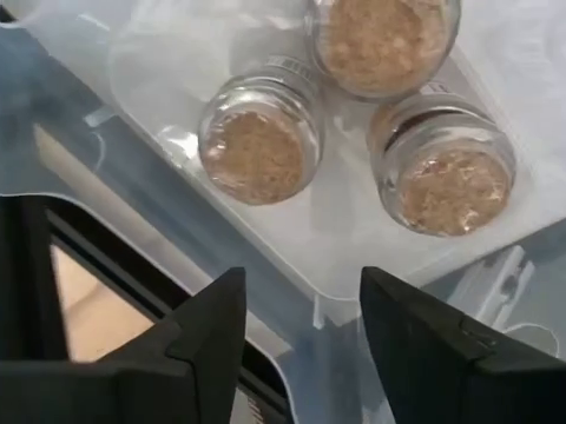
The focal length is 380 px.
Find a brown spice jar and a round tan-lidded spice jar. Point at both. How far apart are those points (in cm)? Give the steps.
Brown spice jar: pixel (251, 158), depth ≈ 11.2 cm
Round tan-lidded spice jar: pixel (382, 40), depth ≈ 9.2 cm
Gap in the image plane ≈ 4.2 cm
Depth gap = 11.2 - 9.2 = 2.0 cm
Distance = √(gap in the image plane² + depth gap²) = √(4.2² + 2.0²) = 4.7 cm
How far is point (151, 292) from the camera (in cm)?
21.8
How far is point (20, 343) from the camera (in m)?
0.103
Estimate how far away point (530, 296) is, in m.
0.199
